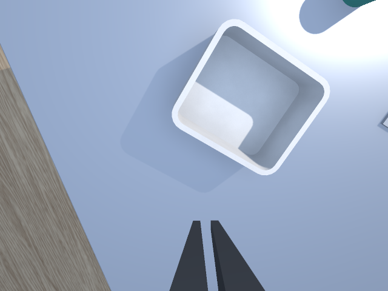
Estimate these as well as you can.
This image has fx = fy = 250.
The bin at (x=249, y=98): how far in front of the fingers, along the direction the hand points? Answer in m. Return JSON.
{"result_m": 0.175}

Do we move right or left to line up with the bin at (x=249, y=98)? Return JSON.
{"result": "right"}

